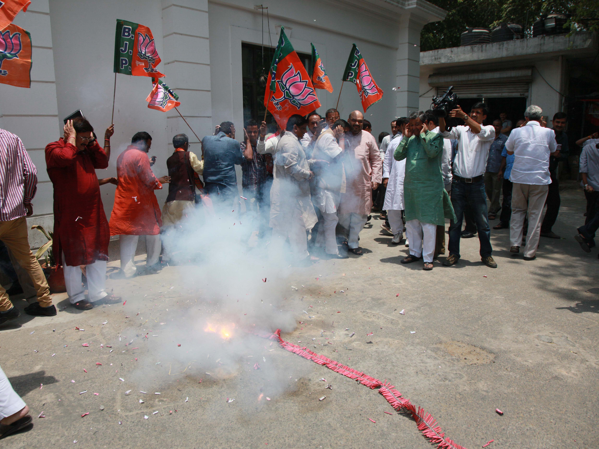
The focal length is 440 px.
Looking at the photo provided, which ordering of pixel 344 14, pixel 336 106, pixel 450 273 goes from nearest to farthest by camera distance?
1. pixel 450 273
2. pixel 336 106
3. pixel 344 14

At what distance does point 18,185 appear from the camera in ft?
12.4

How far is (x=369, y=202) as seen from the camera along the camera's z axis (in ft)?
20.8

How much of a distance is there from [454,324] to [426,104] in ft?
49.3

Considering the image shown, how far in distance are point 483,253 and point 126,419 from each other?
4.69m

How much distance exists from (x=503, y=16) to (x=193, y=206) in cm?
1745

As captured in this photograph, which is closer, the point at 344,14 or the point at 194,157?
the point at 194,157

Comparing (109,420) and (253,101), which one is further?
(253,101)

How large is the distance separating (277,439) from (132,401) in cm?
98

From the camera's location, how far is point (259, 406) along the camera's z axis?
2.67m

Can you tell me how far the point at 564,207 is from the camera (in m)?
10.4

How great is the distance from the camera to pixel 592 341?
3.60 meters

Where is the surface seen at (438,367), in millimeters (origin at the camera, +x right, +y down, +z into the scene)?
(989, 1023, 3165)

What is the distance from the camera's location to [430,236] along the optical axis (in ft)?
18.0

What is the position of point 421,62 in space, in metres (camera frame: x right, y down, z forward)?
(4.38, -5.83, 15.91)

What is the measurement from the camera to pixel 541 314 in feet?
13.6

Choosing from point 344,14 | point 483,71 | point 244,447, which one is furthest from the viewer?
point 483,71

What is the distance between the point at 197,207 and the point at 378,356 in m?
3.57

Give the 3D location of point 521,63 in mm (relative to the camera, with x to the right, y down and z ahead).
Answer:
(7341, -5320, 14719)

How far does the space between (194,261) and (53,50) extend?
10.9ft

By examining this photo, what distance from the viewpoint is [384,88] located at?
11.9 metres

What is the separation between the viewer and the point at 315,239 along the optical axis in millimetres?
6330

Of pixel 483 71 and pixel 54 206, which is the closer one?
pixel 54 206
